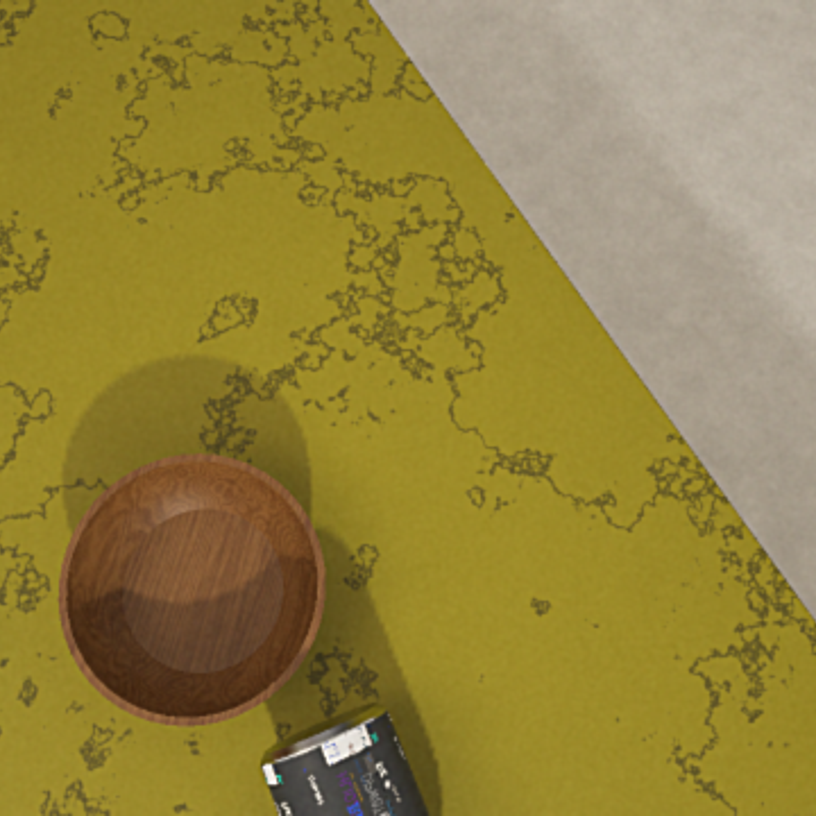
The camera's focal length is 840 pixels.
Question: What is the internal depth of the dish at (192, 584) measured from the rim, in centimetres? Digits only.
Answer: 4

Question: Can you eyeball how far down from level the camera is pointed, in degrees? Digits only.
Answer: 73

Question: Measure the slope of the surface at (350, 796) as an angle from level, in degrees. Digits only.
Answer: 5

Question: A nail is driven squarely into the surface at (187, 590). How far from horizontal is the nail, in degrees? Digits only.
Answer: 90

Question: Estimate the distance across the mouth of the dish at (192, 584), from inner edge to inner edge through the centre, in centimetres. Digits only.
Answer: 14

